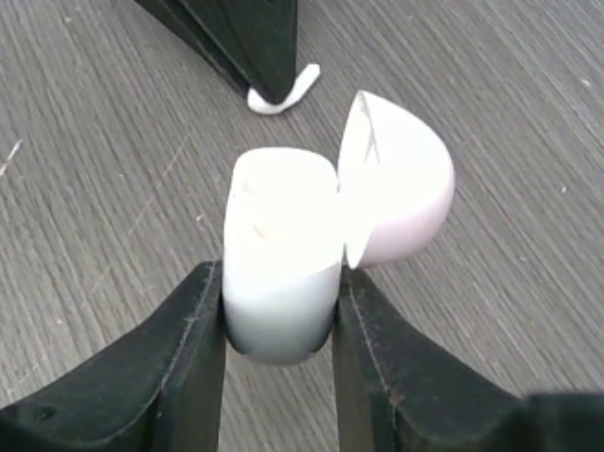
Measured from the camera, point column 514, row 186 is 27.2 centimeters away.
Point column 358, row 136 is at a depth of 13.3 centimeters.
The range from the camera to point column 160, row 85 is 27.7 centimeters.
